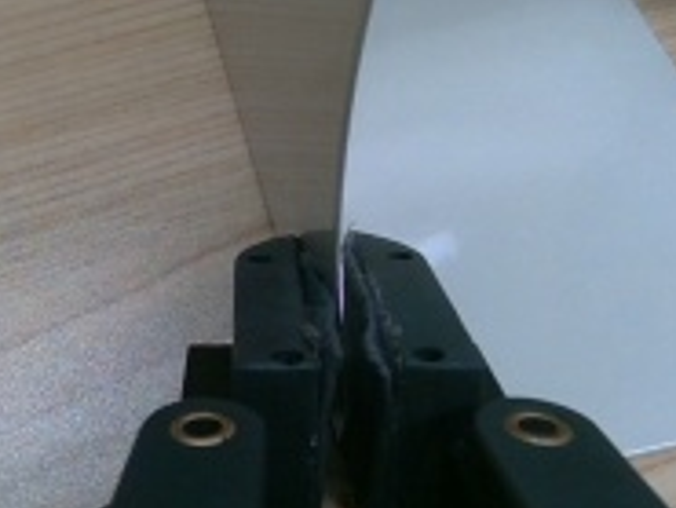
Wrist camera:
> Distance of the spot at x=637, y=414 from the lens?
120 millimetres.
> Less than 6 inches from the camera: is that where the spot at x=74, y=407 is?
Yes.
